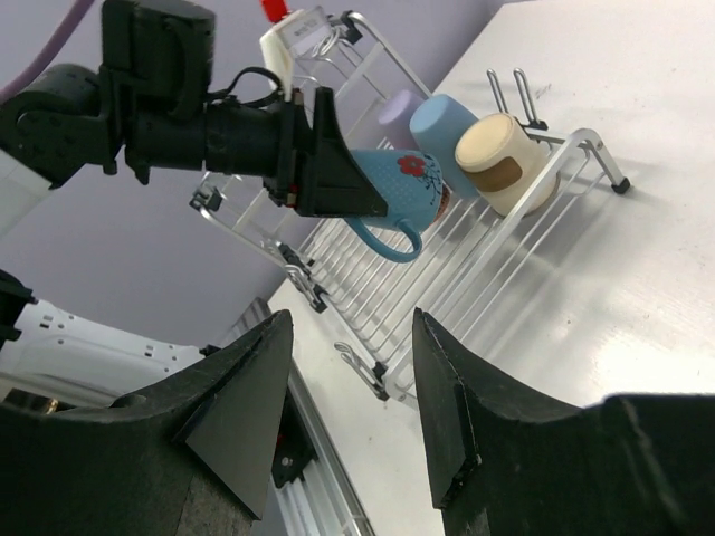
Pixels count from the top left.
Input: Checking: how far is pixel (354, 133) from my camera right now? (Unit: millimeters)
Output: 729 millimeters.
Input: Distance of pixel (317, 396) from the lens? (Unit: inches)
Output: 23.5 inches.
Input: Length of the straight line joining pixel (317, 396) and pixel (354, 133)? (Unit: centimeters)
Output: 42.2 centimeters.
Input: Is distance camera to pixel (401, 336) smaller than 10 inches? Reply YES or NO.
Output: NO.
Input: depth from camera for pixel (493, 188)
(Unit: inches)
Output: 16.7 inches.
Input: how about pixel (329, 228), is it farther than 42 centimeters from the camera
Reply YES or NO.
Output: YES.
